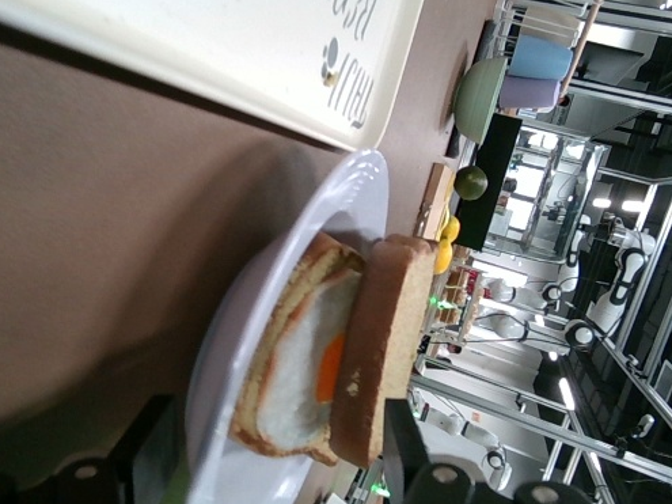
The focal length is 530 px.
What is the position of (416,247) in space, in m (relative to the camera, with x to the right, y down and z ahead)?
(0.036, -0.002, 0.242)

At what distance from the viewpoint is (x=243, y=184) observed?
0.199 meters

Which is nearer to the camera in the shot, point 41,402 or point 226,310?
point 41,402

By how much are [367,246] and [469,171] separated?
797mm

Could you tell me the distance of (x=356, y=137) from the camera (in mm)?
322

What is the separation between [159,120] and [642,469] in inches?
81.12

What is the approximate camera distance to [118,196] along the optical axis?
0.132m

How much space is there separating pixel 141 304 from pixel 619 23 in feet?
4.206

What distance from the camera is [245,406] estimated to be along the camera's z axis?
0.681 ft

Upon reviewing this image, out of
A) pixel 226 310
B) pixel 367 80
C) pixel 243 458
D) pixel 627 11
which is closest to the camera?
pixel 226 310

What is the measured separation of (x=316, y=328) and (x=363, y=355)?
0.023 metres

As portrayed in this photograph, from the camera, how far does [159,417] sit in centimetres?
14.0

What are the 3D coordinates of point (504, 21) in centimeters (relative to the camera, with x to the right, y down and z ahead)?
(31.7, -43.6, 99.2)

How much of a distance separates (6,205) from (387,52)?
0.901 feet

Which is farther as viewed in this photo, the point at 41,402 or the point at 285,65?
the point at 285,65

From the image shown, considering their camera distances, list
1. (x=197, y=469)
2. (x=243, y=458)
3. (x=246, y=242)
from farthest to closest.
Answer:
(x=243, y=458) → (x=246, y=242) → (x=197, y=469)

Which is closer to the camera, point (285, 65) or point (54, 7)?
point (54, 7)

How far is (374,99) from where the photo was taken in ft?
1.107

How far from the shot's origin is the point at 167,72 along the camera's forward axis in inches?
4.57

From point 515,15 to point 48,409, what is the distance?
110.9 centimetres

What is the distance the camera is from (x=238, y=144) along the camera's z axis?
0.185 m

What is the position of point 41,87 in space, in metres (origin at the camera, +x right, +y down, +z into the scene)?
(-0.058, -0.032, 0.100)

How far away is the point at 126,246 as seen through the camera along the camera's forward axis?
142 millimetres
